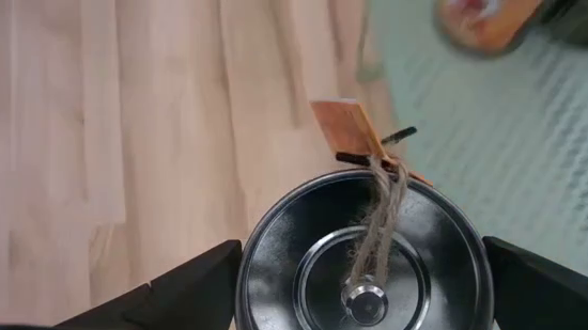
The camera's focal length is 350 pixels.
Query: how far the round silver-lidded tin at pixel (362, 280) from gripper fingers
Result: Around 13 millimeters, I'd say.
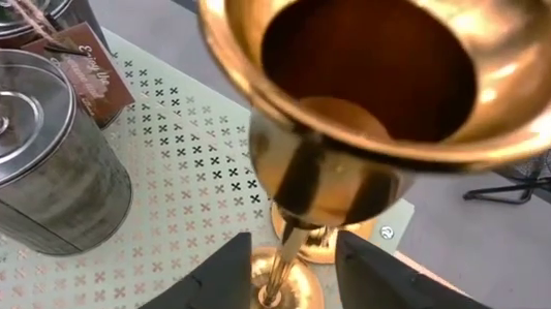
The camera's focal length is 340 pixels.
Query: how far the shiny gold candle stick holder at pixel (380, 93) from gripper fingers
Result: Around 52 millimeters, I'd say.
